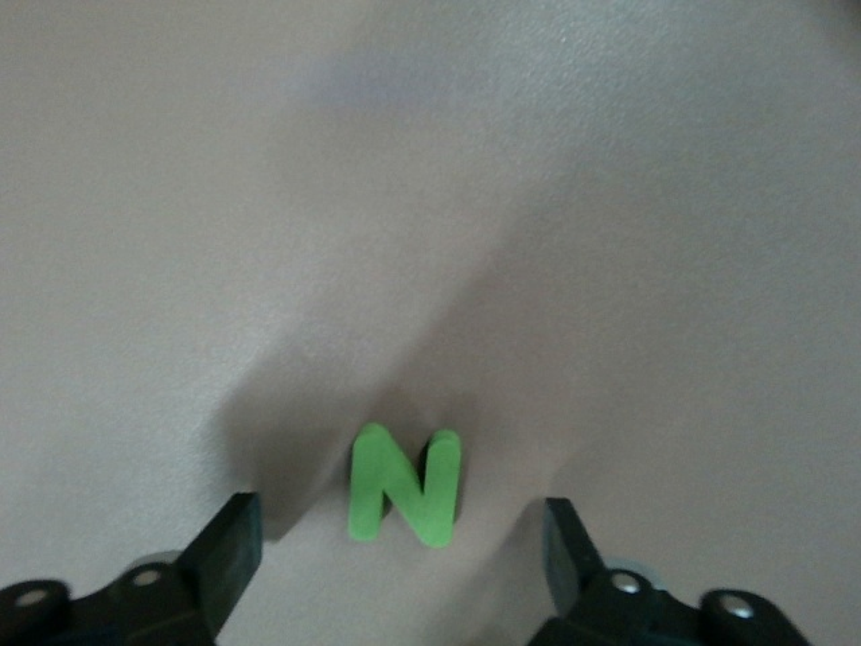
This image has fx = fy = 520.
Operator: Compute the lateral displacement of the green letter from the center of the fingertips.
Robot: 0.004 metres left.
